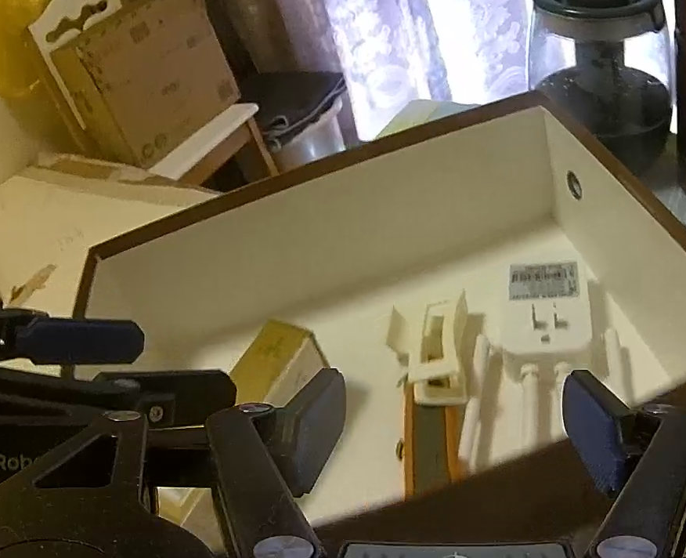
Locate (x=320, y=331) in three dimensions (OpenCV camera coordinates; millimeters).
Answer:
(-17, 39, 437)

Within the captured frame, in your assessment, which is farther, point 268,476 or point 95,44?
point 95,44

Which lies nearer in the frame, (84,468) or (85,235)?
(84,468)

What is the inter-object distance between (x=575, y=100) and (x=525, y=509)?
32.2 cm

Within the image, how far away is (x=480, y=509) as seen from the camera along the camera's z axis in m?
0.217

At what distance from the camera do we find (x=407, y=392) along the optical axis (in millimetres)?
353

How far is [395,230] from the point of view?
425mm

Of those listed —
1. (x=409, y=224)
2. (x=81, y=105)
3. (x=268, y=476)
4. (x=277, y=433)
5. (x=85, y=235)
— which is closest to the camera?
(x=268, y=476)

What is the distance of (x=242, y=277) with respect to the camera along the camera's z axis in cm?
42.9

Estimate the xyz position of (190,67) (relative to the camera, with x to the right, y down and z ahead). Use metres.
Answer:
(-0.446, -0.579, 1.535)

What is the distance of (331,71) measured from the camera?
6.126 ft

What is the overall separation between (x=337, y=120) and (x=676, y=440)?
187.7cm

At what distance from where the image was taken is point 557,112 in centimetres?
35.7

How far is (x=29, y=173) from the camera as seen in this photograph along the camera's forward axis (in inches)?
67.77

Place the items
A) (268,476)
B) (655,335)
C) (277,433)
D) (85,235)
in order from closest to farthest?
(268,476)
(277,433)
(655,335)
(85,235)

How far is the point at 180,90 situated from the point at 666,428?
1628 millimetres

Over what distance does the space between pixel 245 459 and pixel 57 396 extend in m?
0.087

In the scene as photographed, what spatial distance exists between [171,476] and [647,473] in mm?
74

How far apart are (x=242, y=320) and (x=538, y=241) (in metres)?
0.238

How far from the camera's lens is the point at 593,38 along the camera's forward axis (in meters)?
0.371

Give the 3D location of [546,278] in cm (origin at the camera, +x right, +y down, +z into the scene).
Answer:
(13.0, 0.1, 35.8)

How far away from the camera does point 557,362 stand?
1.066ft

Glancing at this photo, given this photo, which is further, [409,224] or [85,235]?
[85,235]
